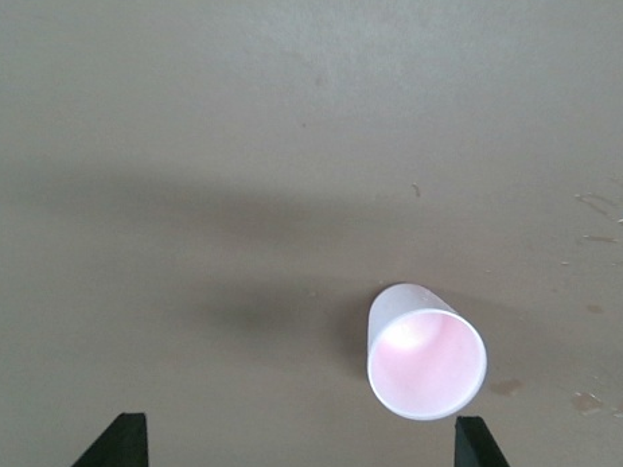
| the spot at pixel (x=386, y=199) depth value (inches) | 15.1 |
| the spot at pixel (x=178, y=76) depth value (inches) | 14.1 |
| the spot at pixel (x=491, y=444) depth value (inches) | 5.1 |
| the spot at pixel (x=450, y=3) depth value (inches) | 13.8 |
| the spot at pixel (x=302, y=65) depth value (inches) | 14.1 |
